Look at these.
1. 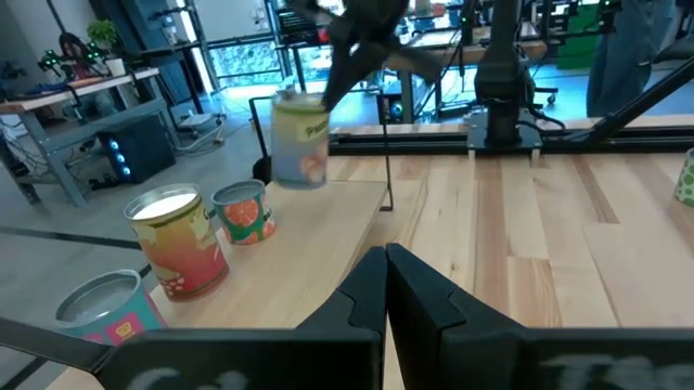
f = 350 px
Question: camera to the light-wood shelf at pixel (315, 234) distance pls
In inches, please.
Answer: About 17.0 inches.

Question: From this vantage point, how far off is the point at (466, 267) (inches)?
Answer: About 15.9 inches.

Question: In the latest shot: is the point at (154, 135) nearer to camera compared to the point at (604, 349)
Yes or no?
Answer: No.

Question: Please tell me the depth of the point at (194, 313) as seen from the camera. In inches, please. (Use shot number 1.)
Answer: About 13.4 inches.

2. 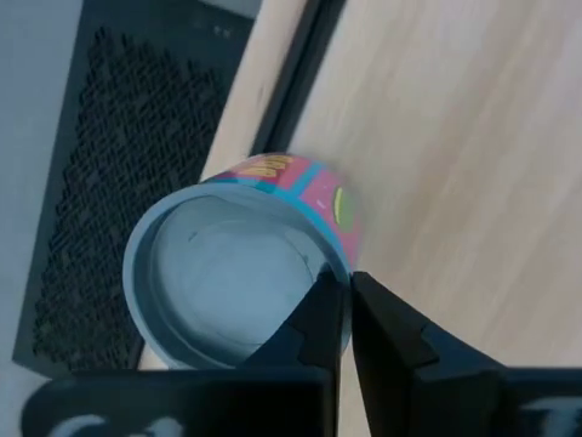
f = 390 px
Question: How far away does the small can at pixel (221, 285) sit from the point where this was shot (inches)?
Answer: About 4.7 inches.

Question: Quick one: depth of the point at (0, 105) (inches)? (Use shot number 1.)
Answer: About 97.1 inches.

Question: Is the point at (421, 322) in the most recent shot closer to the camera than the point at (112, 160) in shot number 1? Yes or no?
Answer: Yes.

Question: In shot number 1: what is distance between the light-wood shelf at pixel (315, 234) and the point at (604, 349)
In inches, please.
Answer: About 15.8 inches.

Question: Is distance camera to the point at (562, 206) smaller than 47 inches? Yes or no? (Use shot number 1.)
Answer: Yes.

